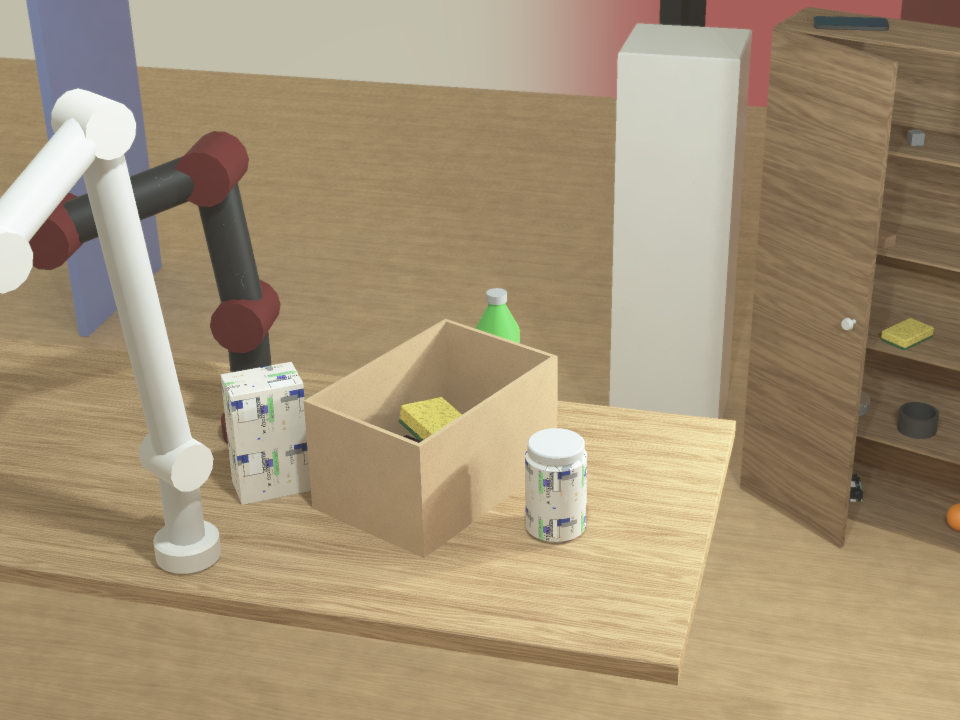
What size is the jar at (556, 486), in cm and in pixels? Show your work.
Physical span ≈ 15.0 cm
Endpoints: (556, 428), (556, 542)
Span in the image = 542 − 428 = 114 px
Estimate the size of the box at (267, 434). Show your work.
Physical span ≈ 18.5 cm
Endpoints: (260, 367), (274, 497)
Span in the image = √((274 − 260)² + (497 − 367)²) = 131 px
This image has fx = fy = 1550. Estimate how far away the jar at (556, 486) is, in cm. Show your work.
Depth = focal length × physical span / span in the image = 1550 × 15.0 / 114 = 203.9 cm
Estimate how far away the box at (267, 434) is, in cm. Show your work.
Depth = focal length × physical span / span in the image = 1550 × 18.5 / 131 = 218.9 cm
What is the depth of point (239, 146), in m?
2.128
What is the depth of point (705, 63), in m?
3.621
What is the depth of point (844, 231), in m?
3.338
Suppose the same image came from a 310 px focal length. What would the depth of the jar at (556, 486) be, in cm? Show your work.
Depth = focal length × physical span / span in the image = 310 × 15.0 / 114 = 40.8 cm
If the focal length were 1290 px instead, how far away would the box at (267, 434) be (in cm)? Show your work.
Depth = focal length × physical span / span in the image = 1290 × 18.5 / 131 = 182.2 cm
